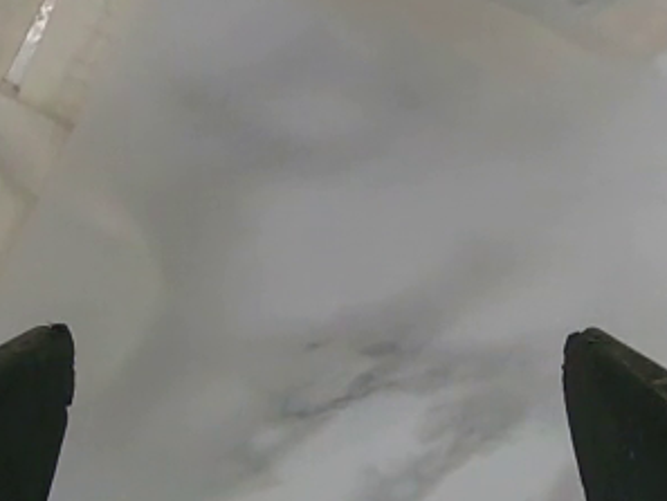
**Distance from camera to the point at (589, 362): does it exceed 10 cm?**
Yes

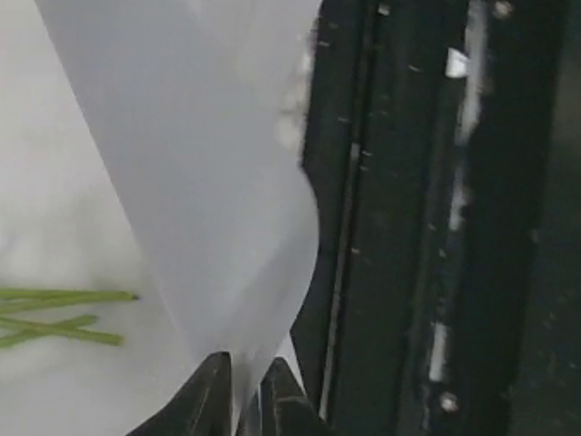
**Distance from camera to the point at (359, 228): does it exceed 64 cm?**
No

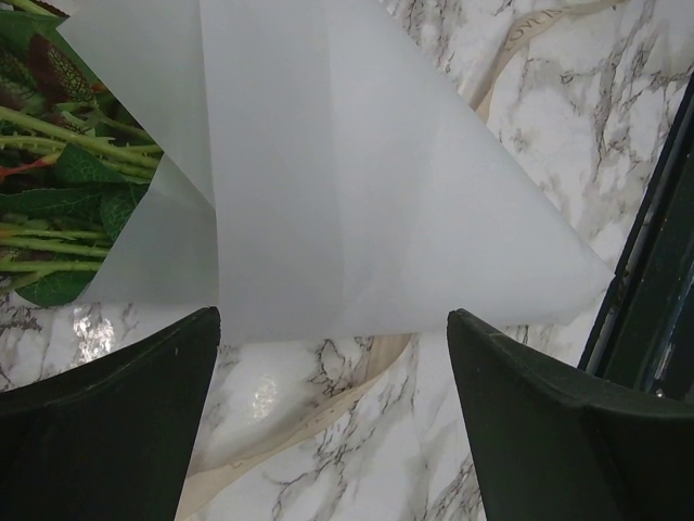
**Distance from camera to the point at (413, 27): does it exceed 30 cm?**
No

